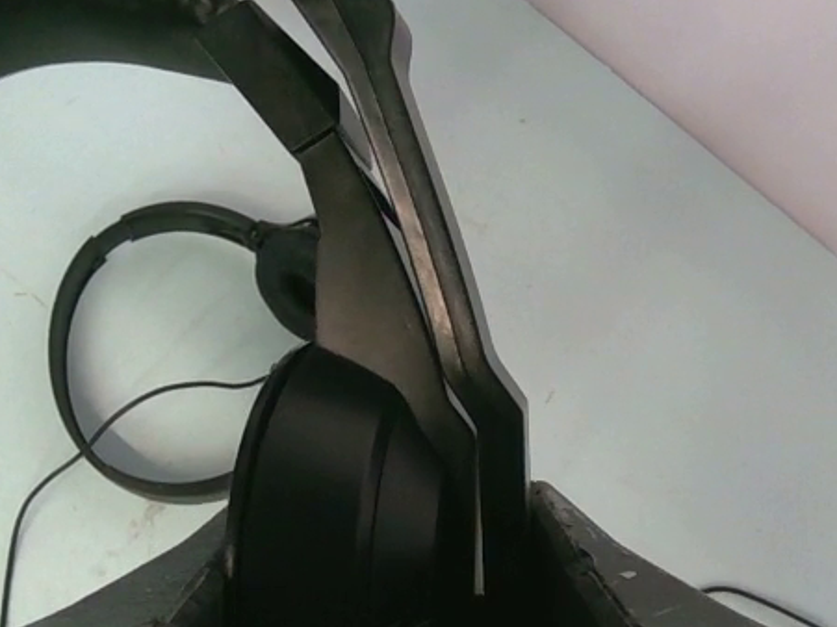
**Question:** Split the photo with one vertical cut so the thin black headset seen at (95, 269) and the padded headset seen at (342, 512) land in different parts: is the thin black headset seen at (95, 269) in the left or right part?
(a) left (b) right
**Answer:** a

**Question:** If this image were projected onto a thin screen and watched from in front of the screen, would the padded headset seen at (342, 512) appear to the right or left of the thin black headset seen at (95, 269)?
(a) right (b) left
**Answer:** a

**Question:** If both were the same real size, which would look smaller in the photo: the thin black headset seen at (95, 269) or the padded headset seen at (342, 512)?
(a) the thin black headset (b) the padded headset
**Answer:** a

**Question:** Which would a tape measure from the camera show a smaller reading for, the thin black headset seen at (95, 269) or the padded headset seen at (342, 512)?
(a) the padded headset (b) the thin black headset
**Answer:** a

